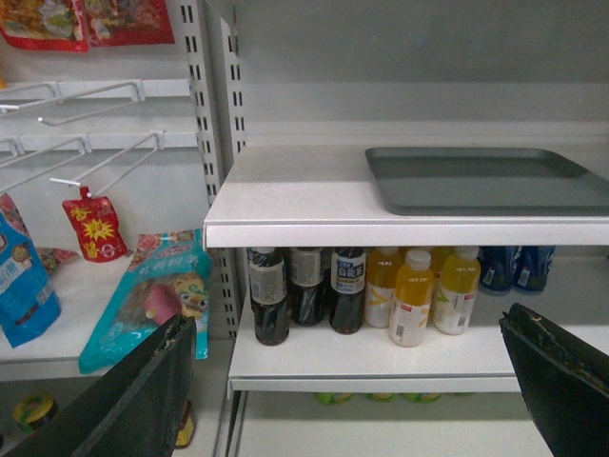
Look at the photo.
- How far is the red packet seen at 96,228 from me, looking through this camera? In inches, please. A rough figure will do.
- 33 in
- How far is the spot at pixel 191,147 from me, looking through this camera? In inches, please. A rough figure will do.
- 32 in
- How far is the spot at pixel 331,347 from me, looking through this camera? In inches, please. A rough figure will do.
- 28 in
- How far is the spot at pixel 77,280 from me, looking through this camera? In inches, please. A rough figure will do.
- 32 in
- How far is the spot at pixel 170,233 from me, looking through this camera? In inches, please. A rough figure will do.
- 36 in
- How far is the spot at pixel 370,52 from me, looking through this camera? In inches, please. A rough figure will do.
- 29 in
